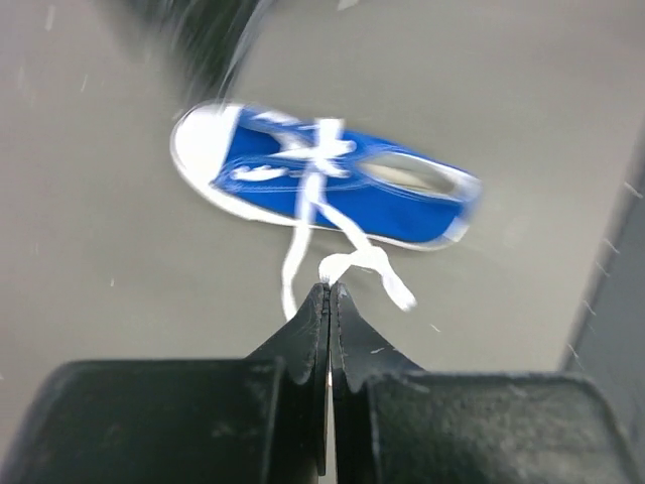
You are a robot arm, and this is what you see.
**Is the separation between point x=326, y=23 and the camera under 74 cm? Yes or no?**
yes

**Compared with point x=135, y=78, is point x=425, y=326 farther from the camera? Yes or no?**
no

**camera to point x=51, y=321 distance pls
(in cm) Answer in a sentence.**
It's about 34.7 cm away.

**If I'm looking through this camera, how far away is point x=383, y=95, in cm? Tell me briefly.**
Looks like 36.2 cm.

**From where this photo was taken, how far away is point x=114, y=338, in cm? Answer in a sentence.**
It's roughly 34.0 cm from the lens.

**What depth would a depth sensor at the camera report for point x=28, y=397, in cm? Tell me briefly.**
Looks like 33.7 cm.

